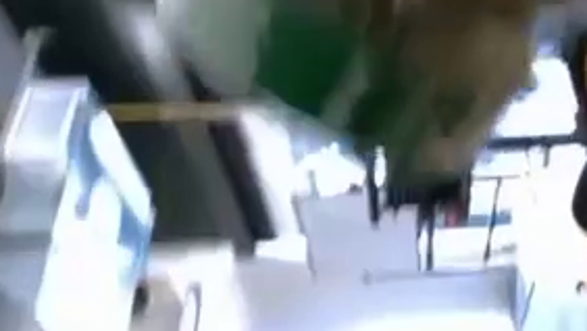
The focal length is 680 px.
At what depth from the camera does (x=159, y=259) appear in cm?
409.8

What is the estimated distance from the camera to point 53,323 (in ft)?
11.12

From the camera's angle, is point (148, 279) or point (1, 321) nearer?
point (1, 321)

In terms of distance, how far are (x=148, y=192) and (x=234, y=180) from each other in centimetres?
50.8

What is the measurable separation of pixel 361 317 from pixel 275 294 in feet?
1.70

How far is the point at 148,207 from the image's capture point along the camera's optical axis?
416.8cm

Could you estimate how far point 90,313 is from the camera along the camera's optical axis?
3665 mm

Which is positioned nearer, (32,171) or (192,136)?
(32,171)

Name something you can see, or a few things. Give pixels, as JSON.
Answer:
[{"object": "jar", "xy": [377, 15]}]

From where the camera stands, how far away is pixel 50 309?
11.070ft

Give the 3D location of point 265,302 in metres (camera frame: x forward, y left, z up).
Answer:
(3.982, 0.155, -0.804)

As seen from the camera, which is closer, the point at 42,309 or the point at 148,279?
the point at 42,309

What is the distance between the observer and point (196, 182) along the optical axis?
3983 millimetres

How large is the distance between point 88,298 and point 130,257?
40.3 centimetres

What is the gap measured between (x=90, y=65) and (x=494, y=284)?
2476 millimetres

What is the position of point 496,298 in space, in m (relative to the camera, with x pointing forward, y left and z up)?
(3.841, -1.206, -0.787)

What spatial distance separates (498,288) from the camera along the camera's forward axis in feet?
12.66

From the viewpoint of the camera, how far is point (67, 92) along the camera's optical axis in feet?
11.76
